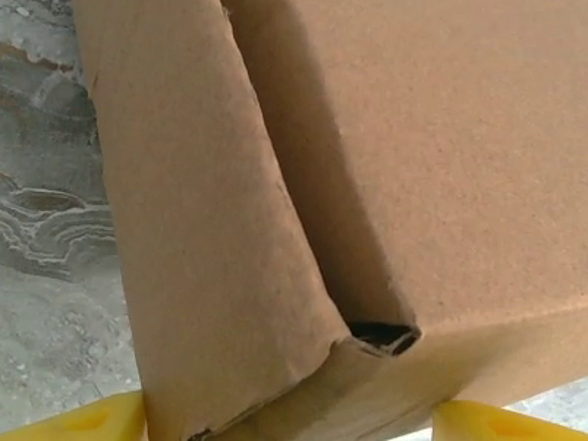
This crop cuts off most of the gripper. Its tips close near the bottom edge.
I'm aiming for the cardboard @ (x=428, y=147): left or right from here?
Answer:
right
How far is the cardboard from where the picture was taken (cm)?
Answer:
8.0
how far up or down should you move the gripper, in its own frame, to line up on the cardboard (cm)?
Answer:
up 4.5
